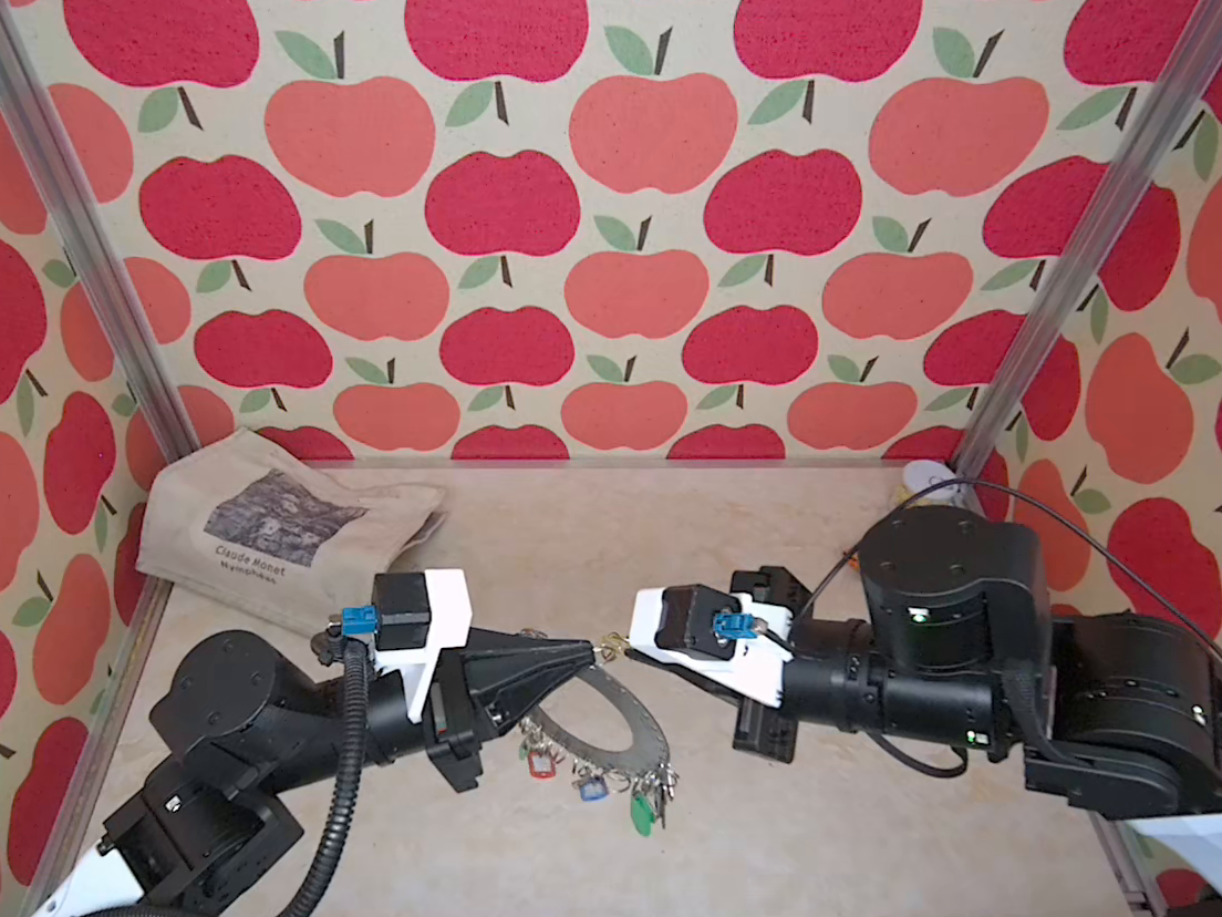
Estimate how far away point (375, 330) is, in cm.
111.5
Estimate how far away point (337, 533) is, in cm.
105.8
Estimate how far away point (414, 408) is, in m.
1.209
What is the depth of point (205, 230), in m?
1.006
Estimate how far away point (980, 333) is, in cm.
109.3
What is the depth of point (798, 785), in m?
0.915
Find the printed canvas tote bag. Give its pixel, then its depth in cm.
(226, 516), 106.5 cm
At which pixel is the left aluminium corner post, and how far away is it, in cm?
(86, 234), 96.9 cm
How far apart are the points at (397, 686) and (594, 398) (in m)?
0.801
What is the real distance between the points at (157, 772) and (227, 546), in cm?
62.5
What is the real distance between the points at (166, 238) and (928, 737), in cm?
101.1
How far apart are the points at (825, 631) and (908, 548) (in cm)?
8.5
